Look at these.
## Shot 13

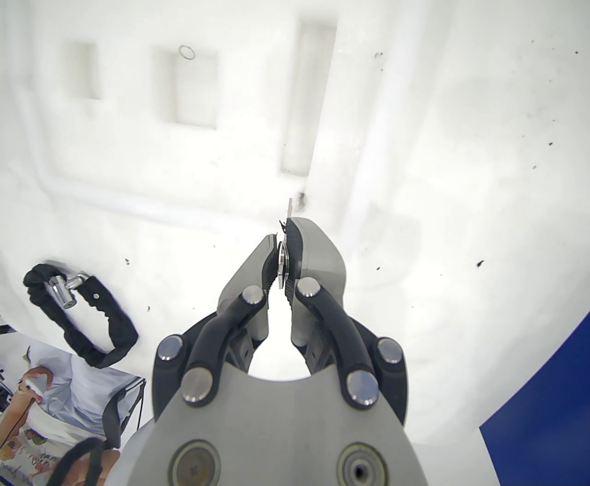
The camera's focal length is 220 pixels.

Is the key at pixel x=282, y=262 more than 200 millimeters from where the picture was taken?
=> nope
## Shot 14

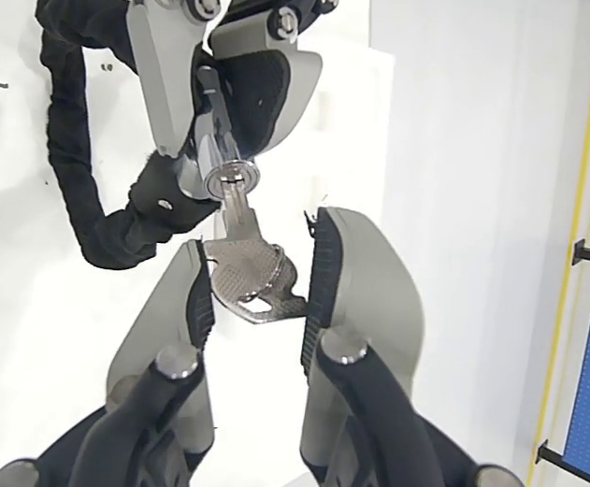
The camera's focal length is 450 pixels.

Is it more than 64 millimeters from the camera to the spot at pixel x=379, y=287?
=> yep
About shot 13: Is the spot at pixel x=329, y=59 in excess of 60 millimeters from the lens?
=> yep
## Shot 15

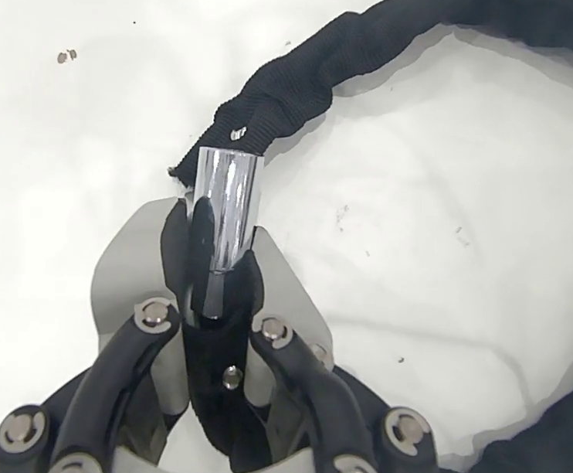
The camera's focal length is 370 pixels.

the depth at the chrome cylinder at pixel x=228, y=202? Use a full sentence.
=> From where the picture was taken, the chrome cylinder at pixel x=228, y=202 is about 108 millimeters away.
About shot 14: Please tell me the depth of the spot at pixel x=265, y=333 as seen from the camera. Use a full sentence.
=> The z-distance from the camera to the spot at pixel x=265, y=333 is 525 millimeters.
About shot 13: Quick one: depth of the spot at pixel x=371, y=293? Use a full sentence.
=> The distance between the lens and the spot at pixel x=371, y=293 is 233 millimeters.
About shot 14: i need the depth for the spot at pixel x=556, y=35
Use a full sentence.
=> Relative to the camera, the spot at pixel x=556, y=35 sits at a depth of 2010 millimeters.
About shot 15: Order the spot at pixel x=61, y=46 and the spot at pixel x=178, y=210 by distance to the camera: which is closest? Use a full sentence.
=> Weighing the spot at pixel x=61, y=46 against the spot at pixel x=178, y=210 for camera distance, the nearer is the spot at pixel x=178, y=210.
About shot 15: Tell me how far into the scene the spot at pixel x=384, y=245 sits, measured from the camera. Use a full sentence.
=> The z-distance from the camera to the spot at pixel x=384, y=245 is 139 millimeters.
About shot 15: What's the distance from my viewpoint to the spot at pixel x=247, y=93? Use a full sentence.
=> The camera's distance to the spot at pixel x=247, y=93 comes out to 131 millimeters.
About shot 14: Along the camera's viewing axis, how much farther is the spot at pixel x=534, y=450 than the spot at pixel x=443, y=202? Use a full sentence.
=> Behind the spot at pixel x=443, y=202, at a greater camera distance, sits the spot at pixel x=534, y=450, by 1284 millimeters.
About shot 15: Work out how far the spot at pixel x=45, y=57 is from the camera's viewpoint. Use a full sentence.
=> In camera coordinates, the spot at pixel x=45, y=57 has a depth of 147 millimeters.
